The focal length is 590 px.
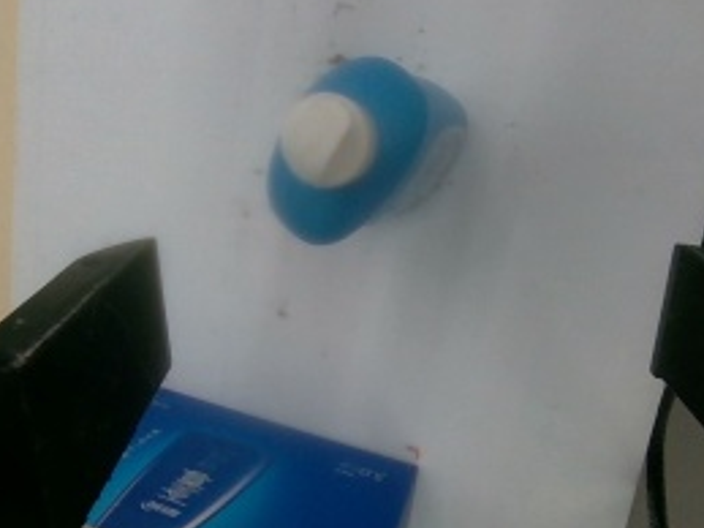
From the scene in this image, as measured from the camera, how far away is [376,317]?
1.356 feet

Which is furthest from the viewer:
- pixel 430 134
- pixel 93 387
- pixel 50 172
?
pixel 50 172

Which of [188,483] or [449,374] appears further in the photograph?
[449,374]

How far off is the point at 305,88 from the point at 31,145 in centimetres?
23.8

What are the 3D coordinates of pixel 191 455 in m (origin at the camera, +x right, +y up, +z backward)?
(-0.105, -0.125, -0.388)

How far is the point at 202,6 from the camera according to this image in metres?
0.409

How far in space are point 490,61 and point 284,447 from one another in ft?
0.959

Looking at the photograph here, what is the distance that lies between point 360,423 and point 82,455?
367mm

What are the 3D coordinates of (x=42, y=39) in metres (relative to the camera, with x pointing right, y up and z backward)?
(-0.239, 0.173, -0.449)

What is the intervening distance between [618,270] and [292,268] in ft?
0.709

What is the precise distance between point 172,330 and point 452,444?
8.97 inches

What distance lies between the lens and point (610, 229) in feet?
1.187

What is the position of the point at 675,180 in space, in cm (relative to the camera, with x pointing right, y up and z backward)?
(19.2, 4.9, -34.7)

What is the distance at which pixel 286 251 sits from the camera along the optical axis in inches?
16.68

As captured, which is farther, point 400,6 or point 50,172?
point 50,172

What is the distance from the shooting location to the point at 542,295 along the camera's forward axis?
0.380 metres

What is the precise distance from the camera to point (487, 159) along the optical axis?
1.228 feet

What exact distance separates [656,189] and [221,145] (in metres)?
0.288

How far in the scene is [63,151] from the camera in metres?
0.461

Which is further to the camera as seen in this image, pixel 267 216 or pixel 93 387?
pixel 267 216

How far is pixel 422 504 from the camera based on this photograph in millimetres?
429

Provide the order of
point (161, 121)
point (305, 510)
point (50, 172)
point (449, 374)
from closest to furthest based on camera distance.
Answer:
point (305, 510) < point (449, 374) < point (161, 121) < point (50, 172)

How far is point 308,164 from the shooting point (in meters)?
0.206
